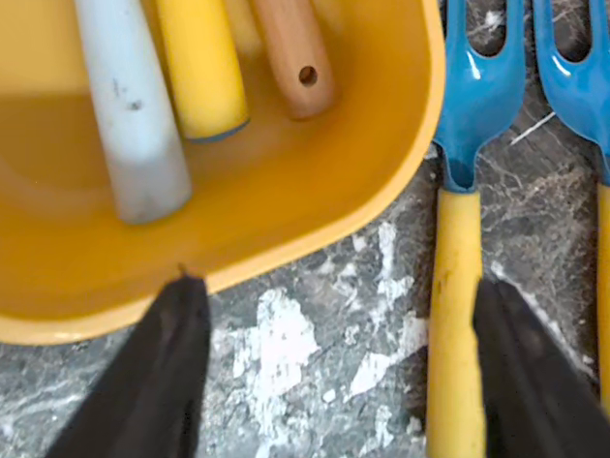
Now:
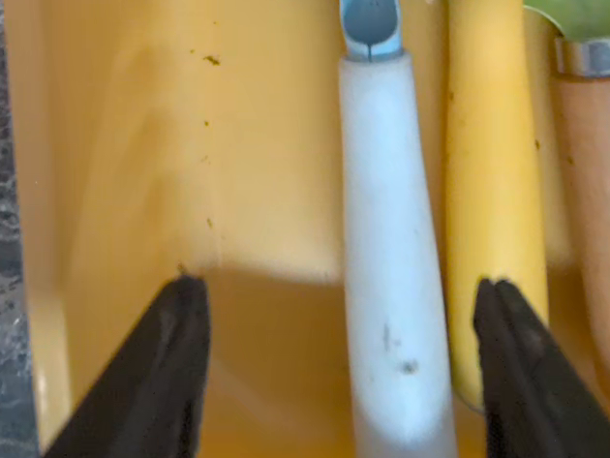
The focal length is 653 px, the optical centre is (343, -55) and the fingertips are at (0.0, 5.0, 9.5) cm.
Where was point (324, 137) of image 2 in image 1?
out of view
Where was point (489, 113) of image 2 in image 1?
out of view
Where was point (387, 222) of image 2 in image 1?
[104, 7]
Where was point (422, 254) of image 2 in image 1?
[134, 26]
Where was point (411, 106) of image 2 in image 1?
out of view
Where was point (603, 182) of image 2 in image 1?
out of view
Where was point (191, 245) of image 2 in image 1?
out of view
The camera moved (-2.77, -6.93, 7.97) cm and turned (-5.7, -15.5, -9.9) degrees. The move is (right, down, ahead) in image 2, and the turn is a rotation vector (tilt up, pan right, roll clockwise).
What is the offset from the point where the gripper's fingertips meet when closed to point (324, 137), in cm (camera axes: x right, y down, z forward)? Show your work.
Match in image 1: out of view, so can't triangulate
Estimated depth ≈ 17.1 cm
Right of the camera ≈ -0.5 cm
Down from the camera ≈ 4.7 cm
Offset = (right, down, depth) − fingertips = (-0.5, 4.7, 17.1) − (0.0, 5.0, 9.5) = (-0.5, -0.3, 7.6) cm
Between the fingers? no
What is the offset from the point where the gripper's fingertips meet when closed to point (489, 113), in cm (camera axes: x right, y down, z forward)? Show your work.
Match in image 1: out of view, so can't triangulate
Estimated depth ≈ 15.5 cm
Right of the camera ≈ 3.5 cm
Down from the camera ≈ 3.7 cm
Offset = (right, down, depth) − fingertips = (3.5, 3.7, 15.5) − (0.0, 5.0, 9.5) = (3.5, -1.3, 6.0) cm
Between the fingers? no
